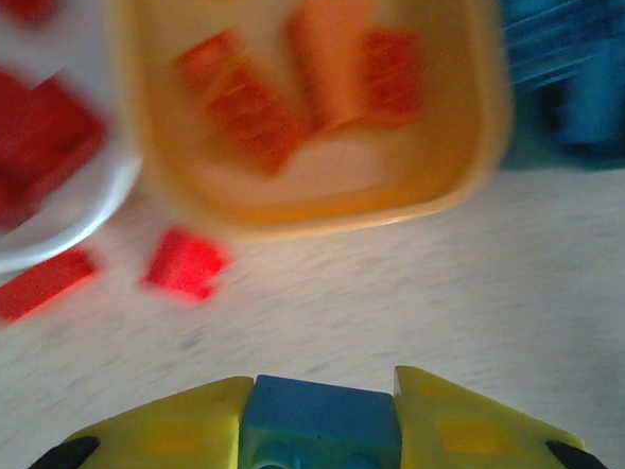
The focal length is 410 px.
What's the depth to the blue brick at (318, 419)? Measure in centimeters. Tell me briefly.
The blue brick at (318, 419) sits 7.3 centimetres from the camera.
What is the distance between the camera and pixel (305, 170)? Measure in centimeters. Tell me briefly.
The distance between the lens and pixel (305, 170) is 23.1 centimetres.
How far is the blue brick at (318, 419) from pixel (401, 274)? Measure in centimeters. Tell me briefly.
As the crow flies, the blue brick at (318, 419) to pixel (401, 274) is 18.1 centimetres.
